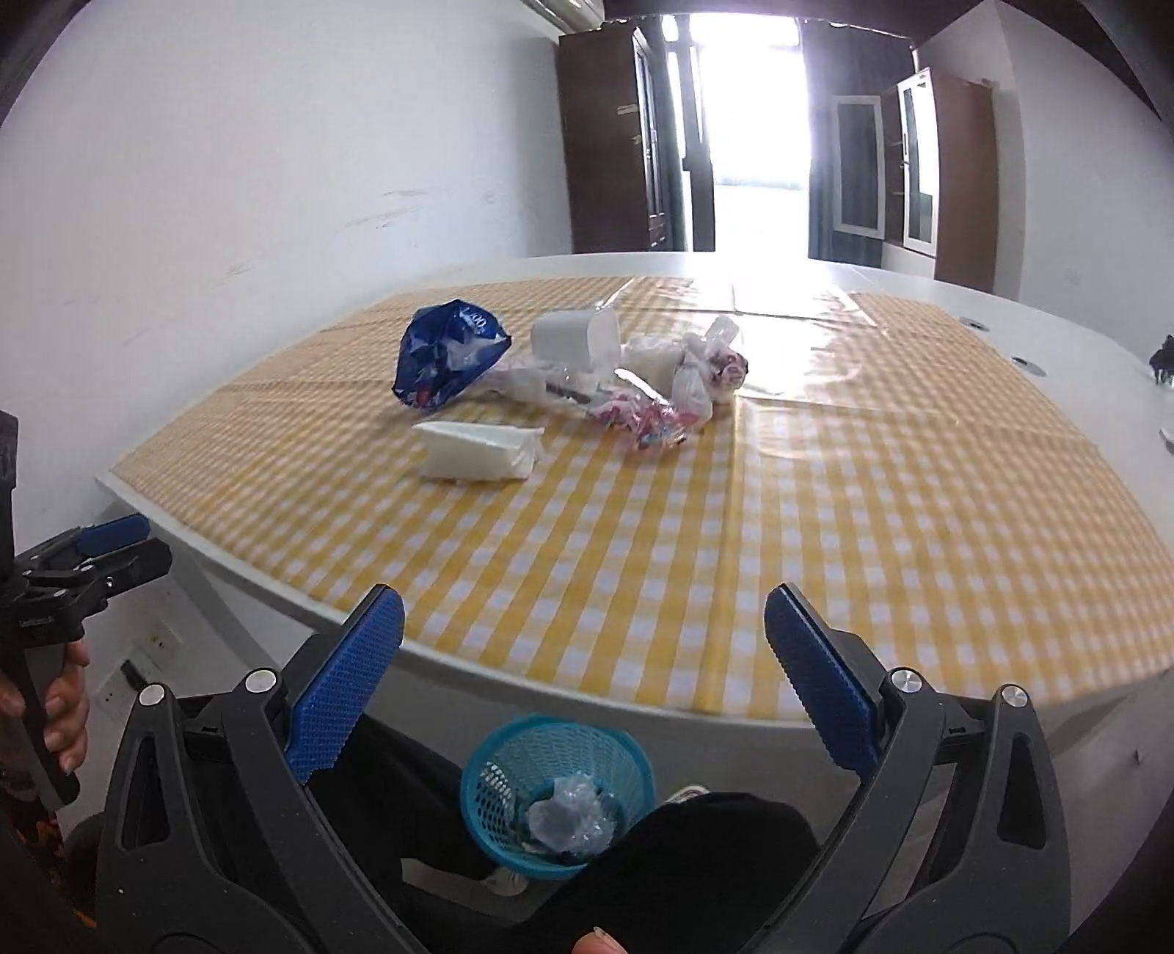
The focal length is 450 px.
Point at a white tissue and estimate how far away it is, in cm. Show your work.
Position in the image: (462, 452)
Opposite edges: (426, 449), (539, 455)
Apparent size = sqrt((539 - 426)^2 + (455 - 449)^2) = 113 px
Physical size: about 7.3 cm
Depth = focal length * physical size / apparent size = 450 * 7.3 / 113 = 29.1 cm
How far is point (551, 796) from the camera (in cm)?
69.0
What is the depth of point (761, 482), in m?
0.250
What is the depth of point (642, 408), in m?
0.296
